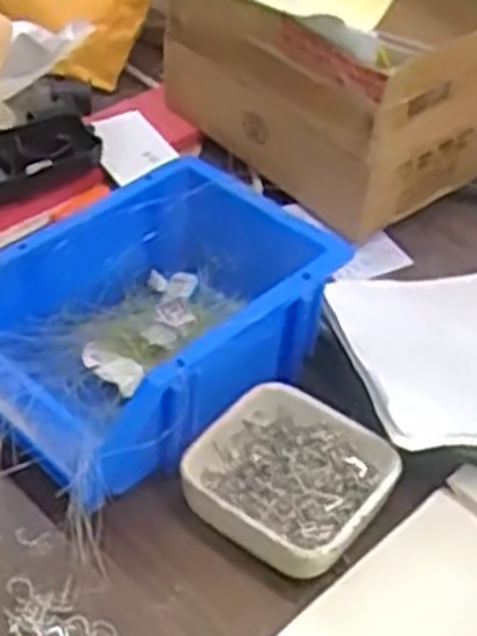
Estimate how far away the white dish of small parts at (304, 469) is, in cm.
47.4
